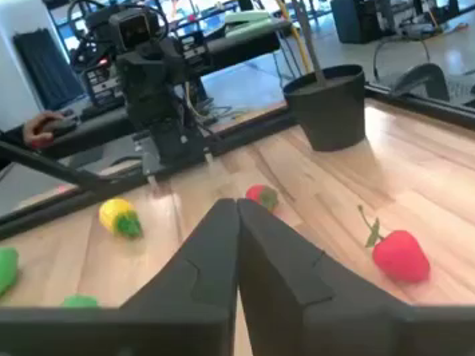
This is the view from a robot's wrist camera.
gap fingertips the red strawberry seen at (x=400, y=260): 29.1 cm
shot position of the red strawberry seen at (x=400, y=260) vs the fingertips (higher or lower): lower
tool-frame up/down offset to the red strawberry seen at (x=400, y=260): 15.7 cm down
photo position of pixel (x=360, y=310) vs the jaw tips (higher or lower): lower
